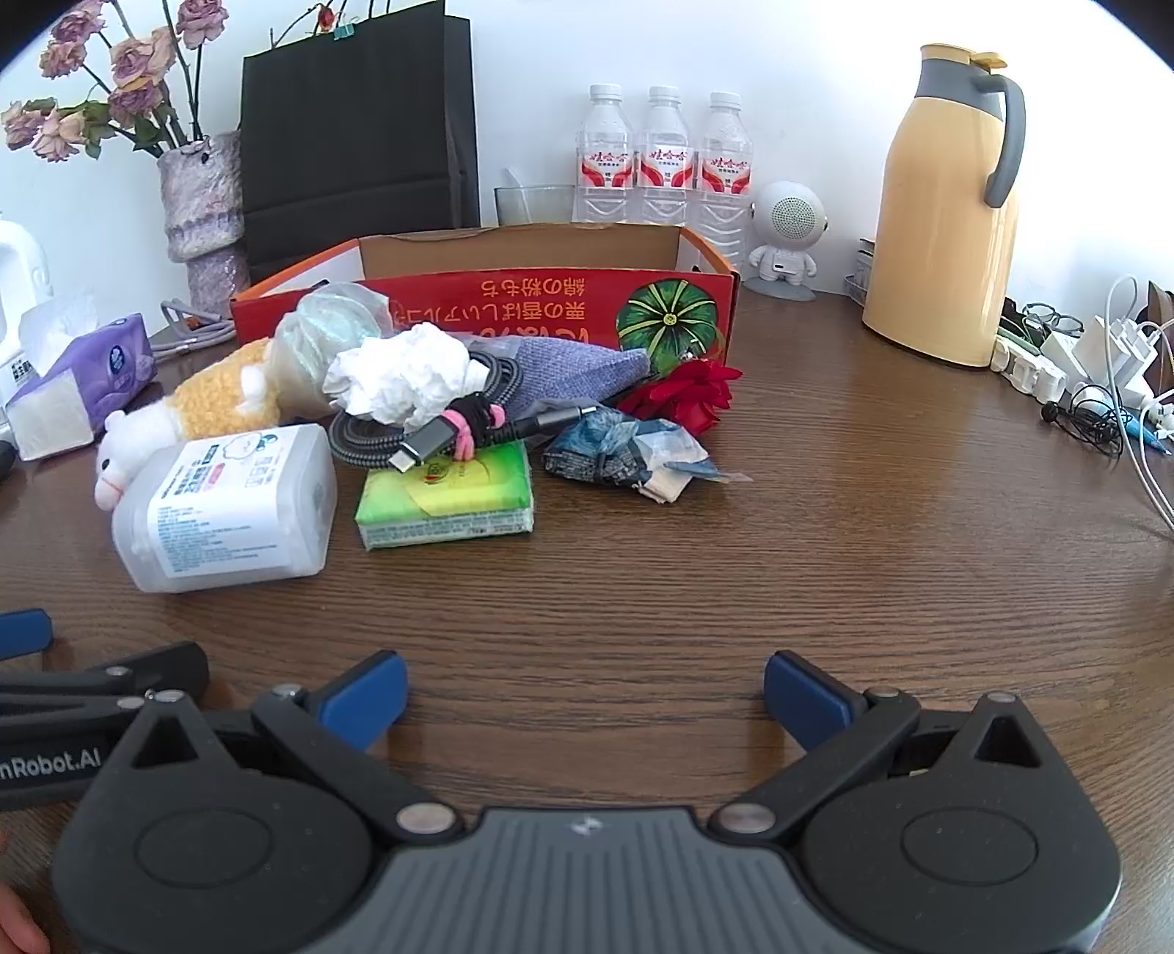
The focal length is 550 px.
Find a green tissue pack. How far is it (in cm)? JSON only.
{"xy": [446, 498], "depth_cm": 19.0}
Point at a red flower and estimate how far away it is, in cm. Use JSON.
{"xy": [690, 395], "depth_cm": 23.3}
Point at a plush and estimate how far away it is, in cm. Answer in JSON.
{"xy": [230, 395], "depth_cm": 20.4}
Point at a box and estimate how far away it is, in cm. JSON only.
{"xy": [609, 286], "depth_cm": 28.1}
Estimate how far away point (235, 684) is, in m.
0.146
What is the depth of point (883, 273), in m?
0.412
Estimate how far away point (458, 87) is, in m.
0.397
